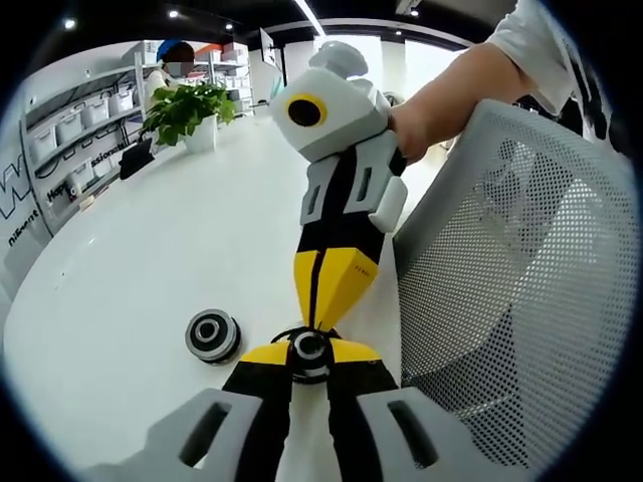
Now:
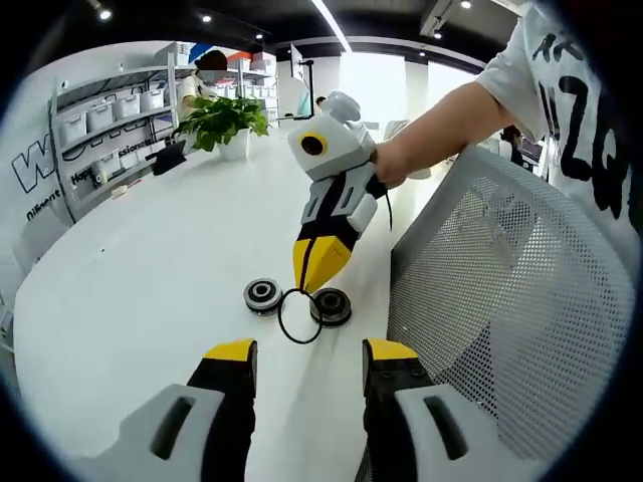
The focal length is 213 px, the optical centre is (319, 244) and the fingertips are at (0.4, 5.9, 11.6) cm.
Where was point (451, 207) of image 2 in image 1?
[471, 184]
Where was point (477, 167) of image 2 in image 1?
[500, 128]
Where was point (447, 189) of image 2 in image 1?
[460, 163]
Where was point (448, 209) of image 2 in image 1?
[467, 187]
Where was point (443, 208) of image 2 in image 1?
[458, 185]
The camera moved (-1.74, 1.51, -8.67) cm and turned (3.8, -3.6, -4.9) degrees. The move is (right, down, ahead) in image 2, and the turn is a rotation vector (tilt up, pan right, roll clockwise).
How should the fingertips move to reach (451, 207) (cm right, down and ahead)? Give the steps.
In image 1: (471, 184)
Lens distortion: too large to triangulate
Estimated depth ≈ 22.6 cm
Right of the camera ≈ 16.4 cm
Down from the camera ≈ -4.6 cm
From the fingertips = (right, down, depth) - fingertips = (16.4, -4.6, 22.6) - (0.4, 5.9, 11.6) = (16.0, -10.5, 11.0) cm
Is that point where the fingertips would close? no
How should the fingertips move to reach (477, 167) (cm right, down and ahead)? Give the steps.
In image 1: (500, 128)
Lens distortion: too large to triangulate
Estimated depth ≈ 19.3 cm
Right of the camera ≈ 19.1 cm
Down from the camera ≈ -9.3 cm
From the fingertips = (right, down, depth) - fingertips = (19.1, -9.3, 19.3) - (0.4, 5.9, 11.6) = (18.7, -15.2, 7.7) cm
Is that point where the fingertips would close? no
